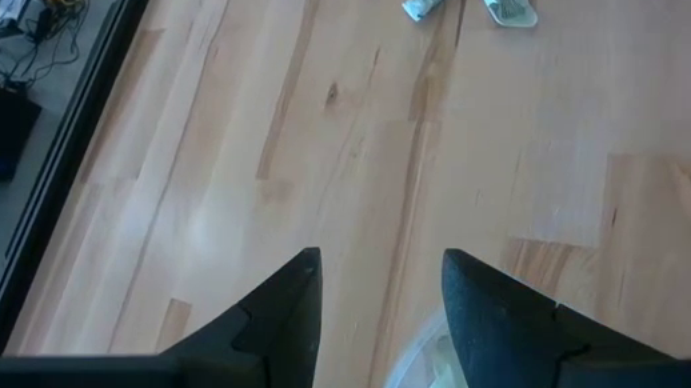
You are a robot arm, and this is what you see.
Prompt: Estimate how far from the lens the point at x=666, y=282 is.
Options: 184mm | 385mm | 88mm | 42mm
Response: 184mm

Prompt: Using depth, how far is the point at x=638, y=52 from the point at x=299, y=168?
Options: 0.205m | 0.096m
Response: 0.205m

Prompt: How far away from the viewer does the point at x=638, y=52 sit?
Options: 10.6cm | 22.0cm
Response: 22.0cm

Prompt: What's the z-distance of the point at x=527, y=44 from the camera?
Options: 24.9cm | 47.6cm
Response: 24.9cm

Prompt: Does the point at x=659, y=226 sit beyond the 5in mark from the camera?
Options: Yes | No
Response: Yes

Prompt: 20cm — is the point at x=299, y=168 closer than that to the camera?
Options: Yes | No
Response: No

